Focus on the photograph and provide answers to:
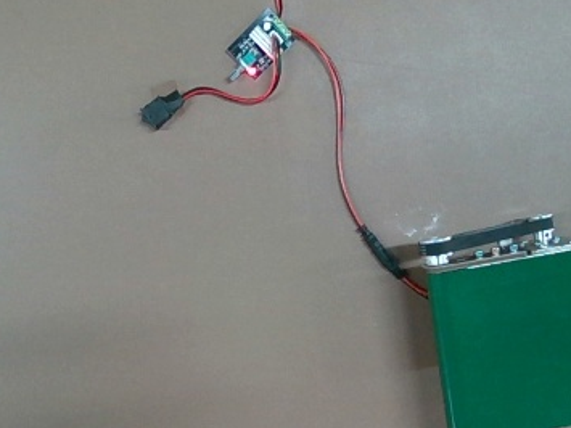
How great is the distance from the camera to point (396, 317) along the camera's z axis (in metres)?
0.57

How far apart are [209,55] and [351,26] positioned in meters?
0.12

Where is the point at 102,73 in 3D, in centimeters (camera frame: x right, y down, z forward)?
(-15.9, -12.1, 54.8)

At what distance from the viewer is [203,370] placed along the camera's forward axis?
1.848ft

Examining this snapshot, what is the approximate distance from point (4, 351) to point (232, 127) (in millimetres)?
292

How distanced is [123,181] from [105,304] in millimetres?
113

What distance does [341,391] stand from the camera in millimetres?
572

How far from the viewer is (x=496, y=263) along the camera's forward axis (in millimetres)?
508

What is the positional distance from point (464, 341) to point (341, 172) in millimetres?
180

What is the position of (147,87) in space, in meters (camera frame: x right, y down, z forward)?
(-0.121, -0.109, 0.551)

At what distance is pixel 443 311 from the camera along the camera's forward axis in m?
0.51

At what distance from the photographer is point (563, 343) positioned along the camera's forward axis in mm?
510

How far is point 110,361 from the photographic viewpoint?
55.7 centimetres

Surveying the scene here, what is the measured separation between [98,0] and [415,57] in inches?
10.91

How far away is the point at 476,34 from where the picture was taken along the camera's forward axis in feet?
1.86

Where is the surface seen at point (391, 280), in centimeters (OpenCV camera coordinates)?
(9.7, 6.2, 57.2)

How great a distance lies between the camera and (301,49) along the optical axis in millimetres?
559

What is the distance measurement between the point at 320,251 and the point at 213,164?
12.4cm
